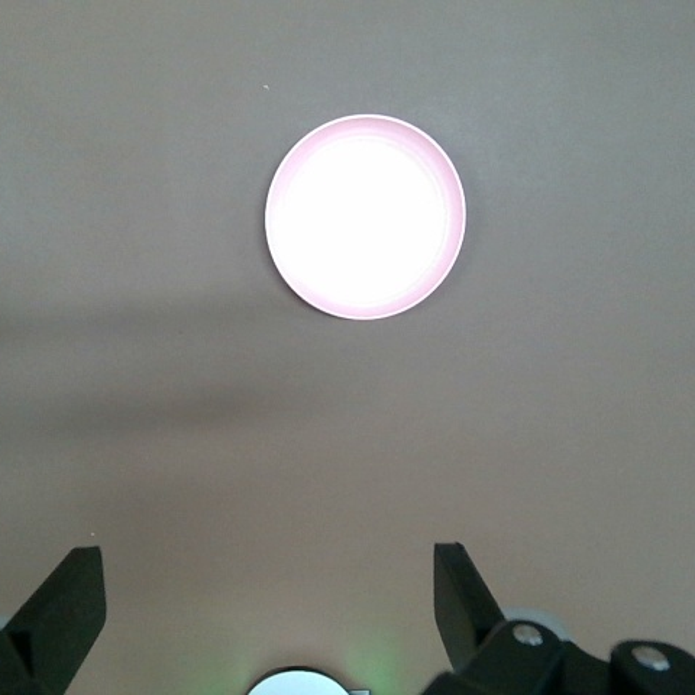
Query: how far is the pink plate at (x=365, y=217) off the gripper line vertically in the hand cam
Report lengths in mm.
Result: up: 145 millimeters
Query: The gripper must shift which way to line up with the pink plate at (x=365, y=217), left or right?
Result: right
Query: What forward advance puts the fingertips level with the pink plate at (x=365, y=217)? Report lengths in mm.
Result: about 419 millimeters
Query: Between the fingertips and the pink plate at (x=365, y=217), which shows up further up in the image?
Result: the pink plate at (x=365, y=217)
